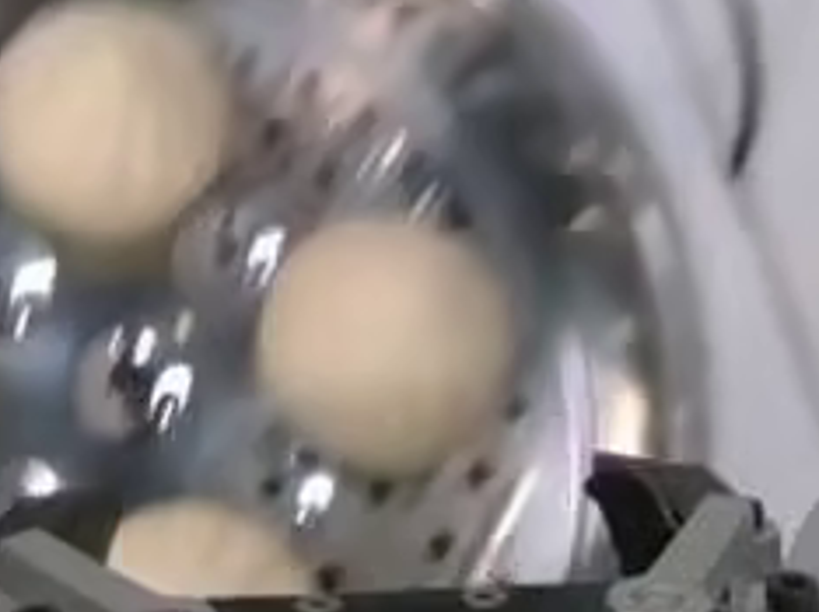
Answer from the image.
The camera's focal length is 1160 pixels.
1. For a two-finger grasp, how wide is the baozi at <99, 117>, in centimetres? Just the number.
7.1
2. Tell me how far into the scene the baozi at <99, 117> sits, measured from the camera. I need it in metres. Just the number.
0.331
